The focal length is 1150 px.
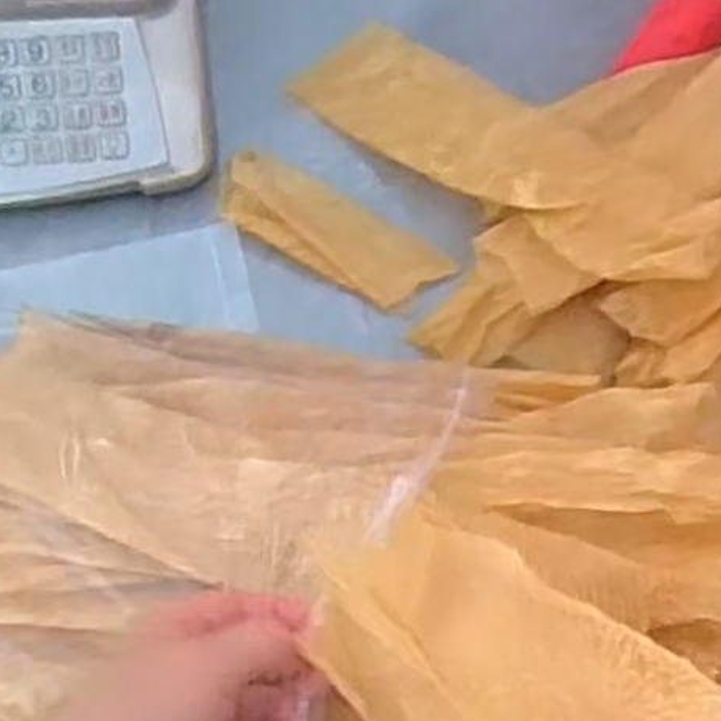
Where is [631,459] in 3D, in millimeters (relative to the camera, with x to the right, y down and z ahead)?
(119, 45, 511)

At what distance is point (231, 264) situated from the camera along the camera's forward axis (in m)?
0.742

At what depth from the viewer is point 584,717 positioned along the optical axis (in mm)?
360

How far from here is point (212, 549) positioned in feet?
1.600

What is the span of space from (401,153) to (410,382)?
0.223 metres

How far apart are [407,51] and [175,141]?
6.67 inches

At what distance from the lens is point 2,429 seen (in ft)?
1.701

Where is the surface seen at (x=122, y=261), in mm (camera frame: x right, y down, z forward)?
(-153, -62, 741)

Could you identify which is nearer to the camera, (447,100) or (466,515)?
(466,515)

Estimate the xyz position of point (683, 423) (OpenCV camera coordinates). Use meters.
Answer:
(0.152, 0.031, 0.550)

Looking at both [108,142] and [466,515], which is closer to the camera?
[466,515]

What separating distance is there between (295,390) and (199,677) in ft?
0.674

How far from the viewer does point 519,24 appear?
841 millimetres

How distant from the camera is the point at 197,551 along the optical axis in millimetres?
488

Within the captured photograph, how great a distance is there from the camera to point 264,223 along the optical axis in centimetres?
74.9

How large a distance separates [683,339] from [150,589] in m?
0.365

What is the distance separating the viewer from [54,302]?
0.722m

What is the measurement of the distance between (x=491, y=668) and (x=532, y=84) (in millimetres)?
530

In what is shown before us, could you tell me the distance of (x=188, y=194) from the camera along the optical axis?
2.518 feet

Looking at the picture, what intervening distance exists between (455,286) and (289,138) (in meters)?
0.151
